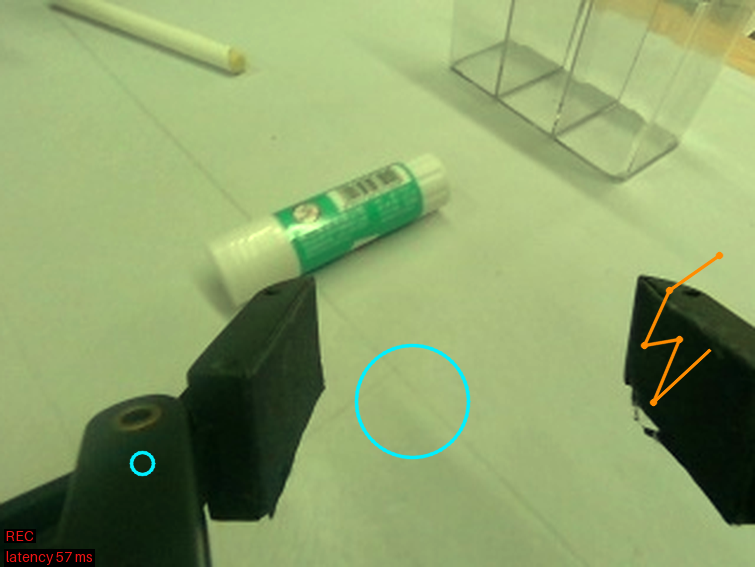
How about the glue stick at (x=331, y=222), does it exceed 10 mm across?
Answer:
yes
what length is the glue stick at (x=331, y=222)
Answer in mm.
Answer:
~98 mm
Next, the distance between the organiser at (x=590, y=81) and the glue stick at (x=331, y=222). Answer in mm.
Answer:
~140 mm
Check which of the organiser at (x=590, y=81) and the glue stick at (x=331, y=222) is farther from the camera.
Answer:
the organiser
